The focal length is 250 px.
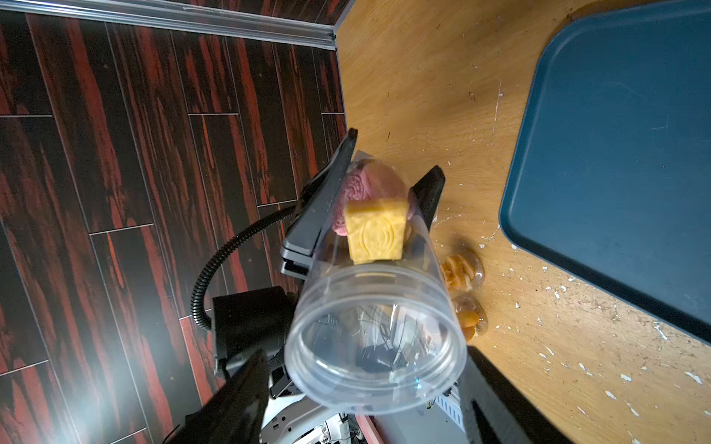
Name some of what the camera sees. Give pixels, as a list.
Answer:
- cookies [374,234]

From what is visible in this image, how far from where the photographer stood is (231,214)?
665mm

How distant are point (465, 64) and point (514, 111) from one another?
10.1 centimetres

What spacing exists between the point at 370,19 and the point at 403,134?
0.799 feet

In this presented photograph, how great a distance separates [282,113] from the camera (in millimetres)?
700

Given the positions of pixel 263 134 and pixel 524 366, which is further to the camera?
pixel 263 134

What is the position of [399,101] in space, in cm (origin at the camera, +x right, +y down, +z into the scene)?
(7.6, -21.4, 48.3)

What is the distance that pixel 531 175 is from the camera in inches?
11.47

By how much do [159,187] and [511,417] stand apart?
0.752m

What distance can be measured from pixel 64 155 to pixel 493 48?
0.817 meters

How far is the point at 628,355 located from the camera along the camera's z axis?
0.802 ft

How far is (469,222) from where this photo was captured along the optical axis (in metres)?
0.385

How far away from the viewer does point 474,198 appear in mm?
369

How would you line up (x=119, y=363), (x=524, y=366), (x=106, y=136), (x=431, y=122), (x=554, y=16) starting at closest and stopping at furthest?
(x=554, y=16) → (x=524, y=366) → (x=431, y=122) → (x=106, y=136) → (x=119, y=363)

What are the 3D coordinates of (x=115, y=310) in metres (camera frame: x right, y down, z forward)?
(-0.567, 0.195, 0.575)

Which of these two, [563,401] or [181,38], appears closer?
[563,401]

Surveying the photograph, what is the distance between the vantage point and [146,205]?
1.922 feet

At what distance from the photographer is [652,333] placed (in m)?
0.226
